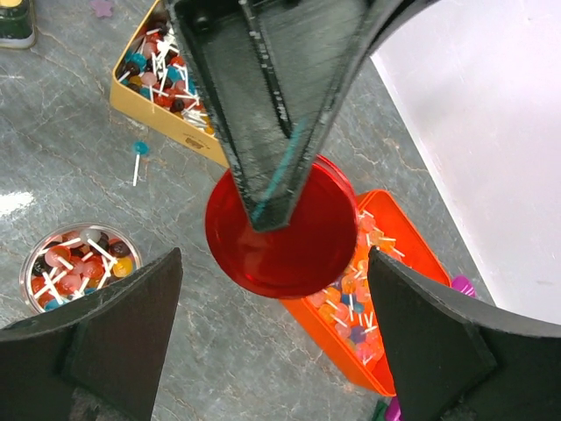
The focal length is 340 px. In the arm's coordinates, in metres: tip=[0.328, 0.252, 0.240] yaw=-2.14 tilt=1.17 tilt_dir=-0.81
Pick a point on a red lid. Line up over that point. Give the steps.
Red lid: pixel (291, 262)
Going straight down, the gripper lands at: (274, 259)
Gap right in the picture: about 0.001 m
Gap up in the picture: about -0.003 m
Picture right, in the arm's axes = (cos(yaw), sin(yaw)) = (cos(-2.14), sin(-2.14)) = (-0.539, -0.842)
Picture up, in the arm's axes = (-sin(yaw), cos(yaw)) = (0.842, -0.539)
Move = gap right * picture right + gap up * picture up = 0.001 * (-0.539, -0.842) + (-0.003) * (0.842, -0.539) = (-0.003, 0.001) m
Goal = tip + move = (0.328, 0.252) + (-0.003, 0.001) = (0.325, 0.253) m
Length of the move = sqrt((-0.003)^2 + 0.001^2) = 0.003 m
Lined up to begin with (within 0.02 m)? 0.003 < 0.02, so yes
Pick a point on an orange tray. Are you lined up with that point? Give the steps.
Orange tray: pixel (392, 221)
Going straight down, the gripper lands at: (274, 259)
Gap right in the picture: about 0.287 m
Gap up in the picture: about 0.080 m
Picture right, in the arm's axes = (cos(yaw), sin(yaw)) = (cos(-2.14), sin(-2.14)) = (-0.539, -0.842)
Picture up, in the arm's axes = (-sin(yaw), cos(yaw)) = (0.842, -0.539)
Move = gap right * picture right + gap up * picture up = 0.287 * (-0.539, -0.842) + 0.080 * (0.842, -0.539) = (-0.087, -0.285) m
Goal = tip + move = (0.328, 0.252) + (-0.087, -0.285) = (0.241, -0.033) m
Length of the move = sqrt((-0.087)^2 + (-0.285)^2) = 0.298 m
Lined up (within 0.02 m)? 0.298 >= 0.02, so no
